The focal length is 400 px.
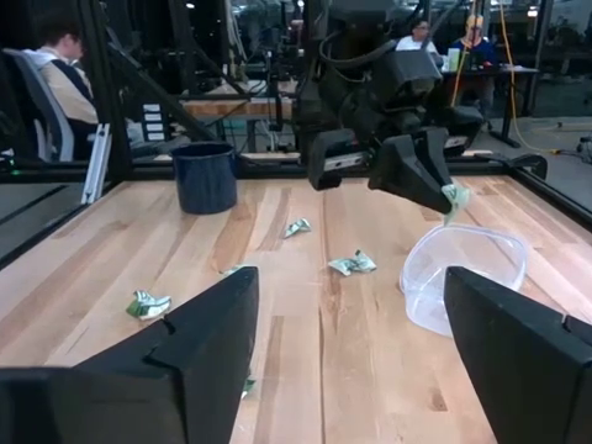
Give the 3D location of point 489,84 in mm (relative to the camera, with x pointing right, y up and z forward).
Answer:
(1783, 1269, 3576)

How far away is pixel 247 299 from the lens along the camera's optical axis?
0.300 feet

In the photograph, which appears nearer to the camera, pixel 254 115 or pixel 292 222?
pixel 292 222

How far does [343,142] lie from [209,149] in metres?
0.359

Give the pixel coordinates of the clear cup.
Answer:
(428,291)

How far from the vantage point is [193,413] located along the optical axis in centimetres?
6.5

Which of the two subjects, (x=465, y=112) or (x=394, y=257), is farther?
(x=394, y=257)

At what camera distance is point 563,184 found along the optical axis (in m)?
2.944

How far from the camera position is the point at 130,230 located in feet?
1.872

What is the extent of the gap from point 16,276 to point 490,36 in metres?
4.061

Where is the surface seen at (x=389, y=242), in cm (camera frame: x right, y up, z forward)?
(12.0, -2.6, 50.7)

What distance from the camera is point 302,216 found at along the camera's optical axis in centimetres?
59.3

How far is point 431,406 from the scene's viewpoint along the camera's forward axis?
10.87 inches

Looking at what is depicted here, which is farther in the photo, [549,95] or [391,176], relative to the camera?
[549,95]

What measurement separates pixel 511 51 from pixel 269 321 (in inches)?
163.16

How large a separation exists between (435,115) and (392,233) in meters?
0.191

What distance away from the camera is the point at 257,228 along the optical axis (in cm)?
55.9

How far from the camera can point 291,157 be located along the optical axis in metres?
0.802
